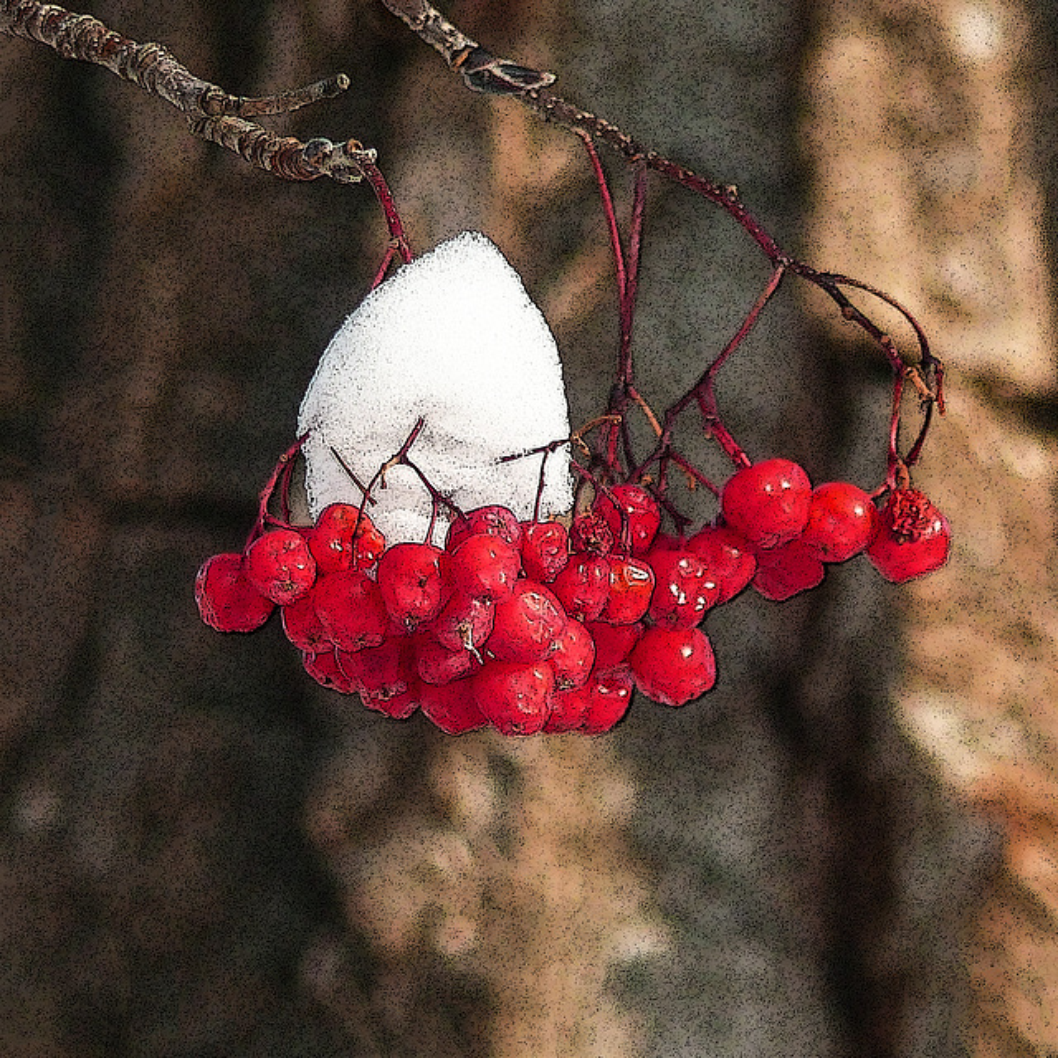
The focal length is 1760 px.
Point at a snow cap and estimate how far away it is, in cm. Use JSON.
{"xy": [443, 381], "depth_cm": 19.7}
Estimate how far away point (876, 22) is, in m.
0.260
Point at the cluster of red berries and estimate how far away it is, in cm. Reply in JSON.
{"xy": [552, 599], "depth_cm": 17.2}
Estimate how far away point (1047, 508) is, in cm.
26.1
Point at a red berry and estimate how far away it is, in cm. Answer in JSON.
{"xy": [910, 538], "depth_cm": 18.5}
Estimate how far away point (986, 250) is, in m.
0.260
